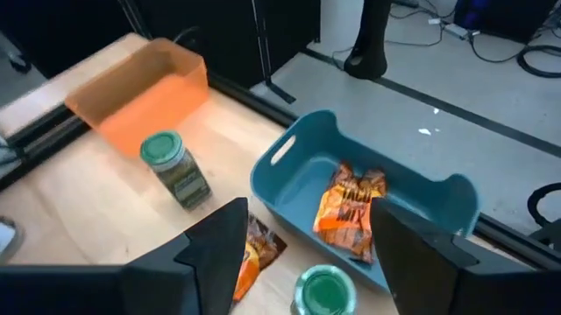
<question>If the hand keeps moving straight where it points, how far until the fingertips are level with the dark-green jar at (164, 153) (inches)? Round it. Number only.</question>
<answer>7</answer>
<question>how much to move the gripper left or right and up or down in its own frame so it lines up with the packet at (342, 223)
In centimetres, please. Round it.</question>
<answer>right: 6 / down: 13</answer>
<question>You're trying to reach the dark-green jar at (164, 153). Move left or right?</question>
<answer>left</answer>
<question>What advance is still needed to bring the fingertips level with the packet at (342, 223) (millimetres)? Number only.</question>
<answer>180</answer>
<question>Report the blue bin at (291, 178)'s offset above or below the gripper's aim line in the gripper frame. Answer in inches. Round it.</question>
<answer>down: 4</answer>
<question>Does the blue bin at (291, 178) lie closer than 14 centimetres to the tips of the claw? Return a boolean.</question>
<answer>false</answer>
